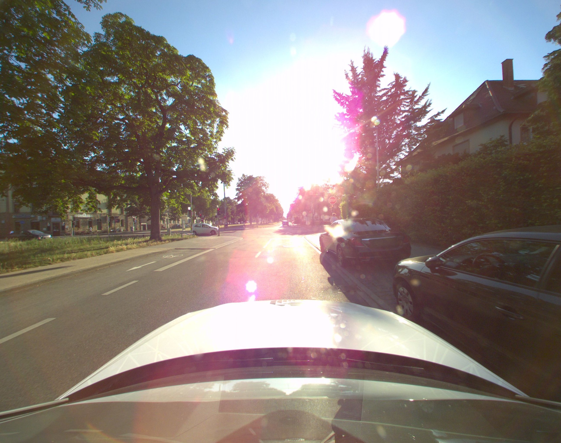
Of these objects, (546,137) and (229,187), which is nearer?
(546,137)

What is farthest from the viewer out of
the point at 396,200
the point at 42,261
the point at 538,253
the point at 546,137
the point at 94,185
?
the point at 94,185

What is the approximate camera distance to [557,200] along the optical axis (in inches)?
177

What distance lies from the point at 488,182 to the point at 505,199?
0.72 m

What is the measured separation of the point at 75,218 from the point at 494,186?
6656 cm

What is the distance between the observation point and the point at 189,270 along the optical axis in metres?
6.33

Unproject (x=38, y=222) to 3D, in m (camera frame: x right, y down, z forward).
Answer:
(-50.46, 0.47, 43.15)

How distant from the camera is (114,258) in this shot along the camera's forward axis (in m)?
7.86

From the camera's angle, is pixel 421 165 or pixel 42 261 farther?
pixel 421 165

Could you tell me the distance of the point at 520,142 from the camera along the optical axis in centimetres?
545

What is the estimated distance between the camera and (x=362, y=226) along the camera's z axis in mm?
6231

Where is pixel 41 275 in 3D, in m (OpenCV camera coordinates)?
(-6.40, 1.44, 5.54)

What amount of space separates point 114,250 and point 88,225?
5746cm

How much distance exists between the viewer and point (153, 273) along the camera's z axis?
5.90 m

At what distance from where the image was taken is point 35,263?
23.2ft

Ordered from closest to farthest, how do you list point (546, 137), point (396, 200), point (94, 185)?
point (546, 137) < point (396, 200) < point (94, 185)

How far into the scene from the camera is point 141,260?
804cm

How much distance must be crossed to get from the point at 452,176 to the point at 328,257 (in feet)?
16.6

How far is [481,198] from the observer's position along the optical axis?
6074 millimetres

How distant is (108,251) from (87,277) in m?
5.27

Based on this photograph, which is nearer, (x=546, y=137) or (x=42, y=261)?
(x=546, y=137)

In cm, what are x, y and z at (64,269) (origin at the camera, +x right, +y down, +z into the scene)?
(-650, 143, 620)

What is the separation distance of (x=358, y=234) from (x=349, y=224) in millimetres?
897
